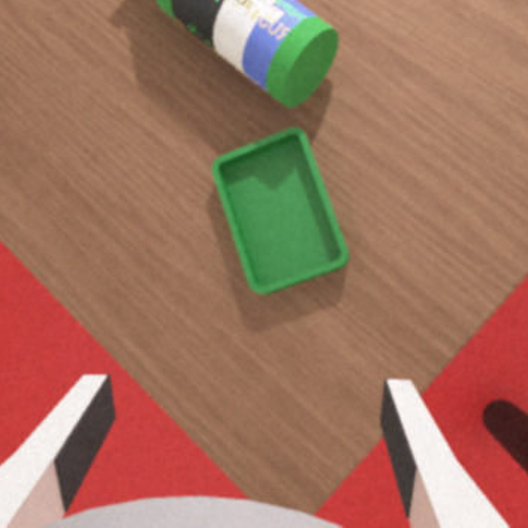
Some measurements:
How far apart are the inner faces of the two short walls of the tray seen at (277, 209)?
about 9.6 cm

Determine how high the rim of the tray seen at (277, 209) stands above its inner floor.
about 1.3 cm

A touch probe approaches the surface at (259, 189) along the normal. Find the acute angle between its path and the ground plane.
about 90 deg

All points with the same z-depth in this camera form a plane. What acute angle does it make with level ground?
about 14 deg

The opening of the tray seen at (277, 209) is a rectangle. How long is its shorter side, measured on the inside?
about 6.4 cm

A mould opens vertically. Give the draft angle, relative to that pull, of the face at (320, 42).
about 1 deg

